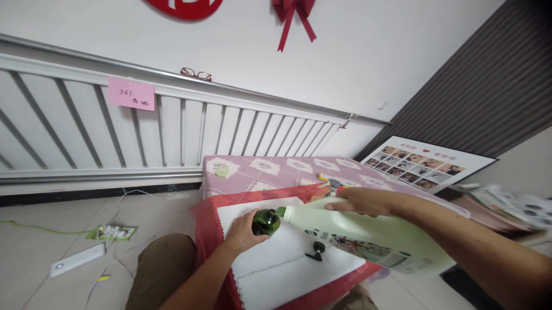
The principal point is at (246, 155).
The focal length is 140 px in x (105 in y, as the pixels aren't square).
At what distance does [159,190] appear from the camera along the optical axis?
3.486ft

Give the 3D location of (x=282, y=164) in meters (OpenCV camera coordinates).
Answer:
(0.262, 0.082, 0.975)

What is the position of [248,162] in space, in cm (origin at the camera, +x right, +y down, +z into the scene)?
(1.6, 6.3, 89.6)

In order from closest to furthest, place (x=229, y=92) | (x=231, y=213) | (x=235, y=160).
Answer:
(x=231, y=213) → (x=229, y=92) → (x=235, y=160)

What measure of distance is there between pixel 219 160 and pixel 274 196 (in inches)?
16.69

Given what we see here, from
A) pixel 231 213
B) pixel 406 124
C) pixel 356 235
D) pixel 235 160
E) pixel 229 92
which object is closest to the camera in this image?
pixel 356 235

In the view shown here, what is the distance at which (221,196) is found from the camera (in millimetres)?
565

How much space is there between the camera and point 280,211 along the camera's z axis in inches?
15.44

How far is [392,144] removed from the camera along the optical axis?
4.491ft

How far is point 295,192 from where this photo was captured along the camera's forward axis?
0.691 meters

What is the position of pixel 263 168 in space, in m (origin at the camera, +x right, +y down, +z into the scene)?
(0.109, 0.106, 0.863)

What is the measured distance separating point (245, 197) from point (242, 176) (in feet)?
0.531

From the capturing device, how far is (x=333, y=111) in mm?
1007

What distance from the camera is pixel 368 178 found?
1028 millimetres

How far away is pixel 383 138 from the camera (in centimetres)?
145.5

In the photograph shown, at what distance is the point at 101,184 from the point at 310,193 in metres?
1.285

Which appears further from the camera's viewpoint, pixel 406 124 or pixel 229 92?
pixel 406 124

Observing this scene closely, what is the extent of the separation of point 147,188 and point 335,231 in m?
1.191

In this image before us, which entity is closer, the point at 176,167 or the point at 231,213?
the point at 231,213

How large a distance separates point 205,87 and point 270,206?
737mm

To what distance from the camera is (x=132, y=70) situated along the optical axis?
0.502 metres

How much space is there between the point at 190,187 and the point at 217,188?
2.391 feet

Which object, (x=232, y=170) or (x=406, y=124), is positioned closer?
(x=232, y=170)
